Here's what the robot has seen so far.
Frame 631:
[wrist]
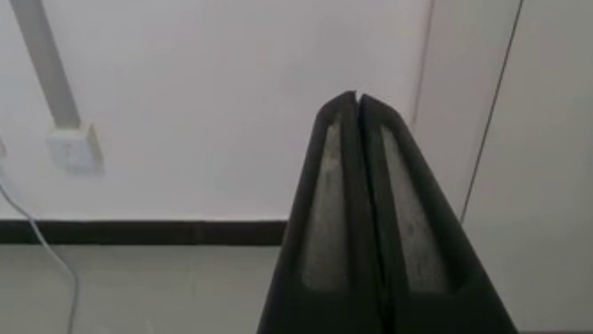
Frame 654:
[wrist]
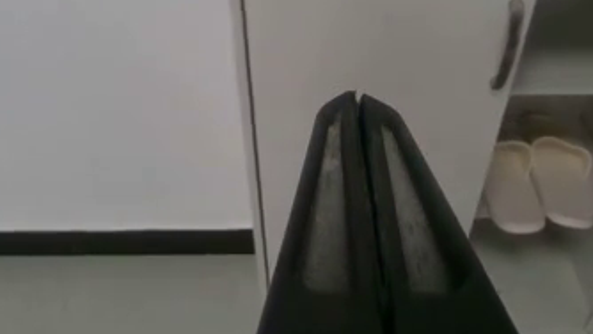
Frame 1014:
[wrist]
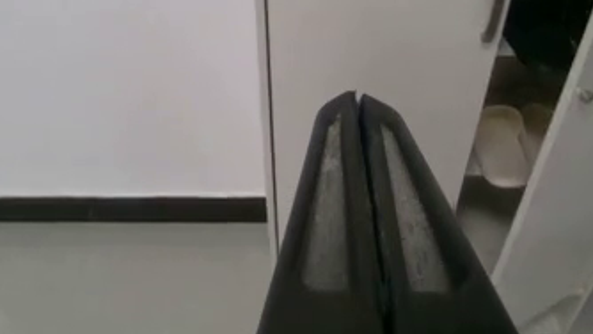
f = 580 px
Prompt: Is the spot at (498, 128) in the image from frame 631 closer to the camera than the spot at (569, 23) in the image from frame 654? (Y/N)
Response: Y

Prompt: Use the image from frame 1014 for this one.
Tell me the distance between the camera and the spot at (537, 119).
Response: Approximately 79.7 cm

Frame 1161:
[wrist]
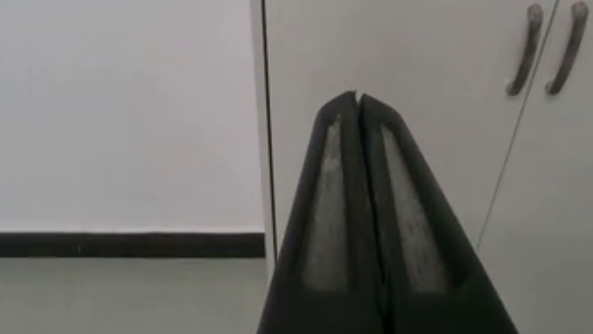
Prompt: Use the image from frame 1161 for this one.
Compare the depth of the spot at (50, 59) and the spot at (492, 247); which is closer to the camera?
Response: The spot at (492, 247)

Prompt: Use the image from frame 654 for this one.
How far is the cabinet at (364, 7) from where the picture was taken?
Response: Approximately 42.6 cm

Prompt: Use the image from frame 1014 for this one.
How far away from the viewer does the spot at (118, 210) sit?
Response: Approximately 108.4 cm

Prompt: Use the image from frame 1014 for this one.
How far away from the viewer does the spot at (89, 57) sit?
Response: Approximately 85.8 cm

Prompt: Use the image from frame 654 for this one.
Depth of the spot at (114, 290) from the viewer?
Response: Approximately 100.8 cm

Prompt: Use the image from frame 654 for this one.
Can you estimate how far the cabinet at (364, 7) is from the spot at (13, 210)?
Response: Approximately 78.0 cm

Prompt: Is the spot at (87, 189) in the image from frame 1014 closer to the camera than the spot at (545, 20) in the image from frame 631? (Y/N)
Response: N

